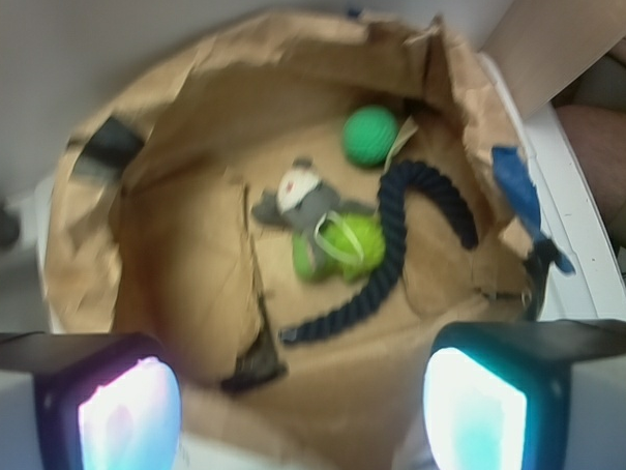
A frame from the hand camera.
Find the brown paper bag and give the pixel.
Answer:
x=213, y=96
What's the camera's distance to the spot at pixel x=331, y=124? Report lengths in cm.
Answer:
27.4
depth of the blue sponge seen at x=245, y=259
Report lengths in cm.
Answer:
Not in this picture
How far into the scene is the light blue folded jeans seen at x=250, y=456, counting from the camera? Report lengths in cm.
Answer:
Not in the image
Give the pixel coordinates of a lime-green toy.
Answer:
x=345, y=244
